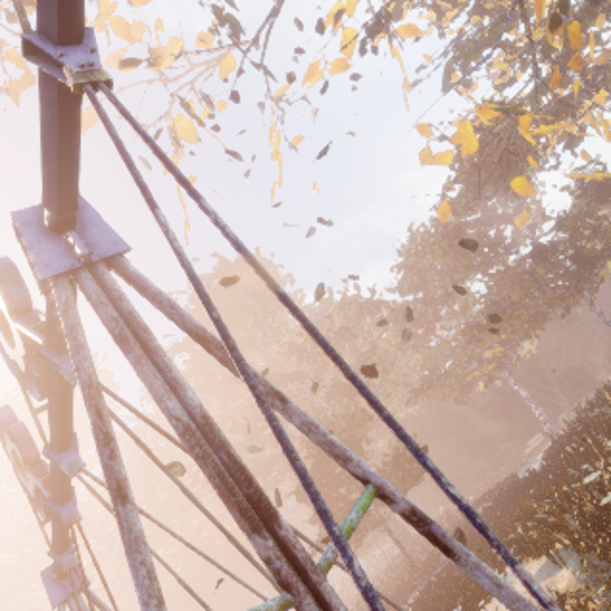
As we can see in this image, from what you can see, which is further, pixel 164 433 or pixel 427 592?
pixel 427 592

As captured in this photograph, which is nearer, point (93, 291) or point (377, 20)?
point (93, 291)

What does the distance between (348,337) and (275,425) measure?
47357 millimetres

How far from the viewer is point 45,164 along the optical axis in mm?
2711

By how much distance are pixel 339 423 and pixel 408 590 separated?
8.62 meters

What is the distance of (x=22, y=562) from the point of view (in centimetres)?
5091

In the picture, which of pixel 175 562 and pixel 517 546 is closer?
pixel 517 546

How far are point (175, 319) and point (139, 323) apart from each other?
168 millimetres

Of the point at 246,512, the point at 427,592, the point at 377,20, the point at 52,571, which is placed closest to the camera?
the point at 246,512

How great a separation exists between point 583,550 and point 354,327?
3601cm

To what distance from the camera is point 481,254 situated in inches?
1704

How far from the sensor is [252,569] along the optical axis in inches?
3191

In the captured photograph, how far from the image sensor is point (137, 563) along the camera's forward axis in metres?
2.34

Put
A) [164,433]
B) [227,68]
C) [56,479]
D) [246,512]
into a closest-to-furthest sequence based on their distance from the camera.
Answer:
[246,512], [164,433], [56,479], [227,68]

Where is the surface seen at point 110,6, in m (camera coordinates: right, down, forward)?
(-5.52, -8.64, 17.58)

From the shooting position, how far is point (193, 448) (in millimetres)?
2638

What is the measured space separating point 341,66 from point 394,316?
119 ft

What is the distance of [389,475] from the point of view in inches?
1210

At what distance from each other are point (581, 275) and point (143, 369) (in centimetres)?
3887

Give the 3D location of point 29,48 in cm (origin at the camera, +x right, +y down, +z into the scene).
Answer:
(-99, -94, 226)

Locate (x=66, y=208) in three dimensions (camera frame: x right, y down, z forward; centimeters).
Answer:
(-107, -46, 290)

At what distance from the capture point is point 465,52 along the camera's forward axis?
29.5 metres

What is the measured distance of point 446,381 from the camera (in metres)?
51.6
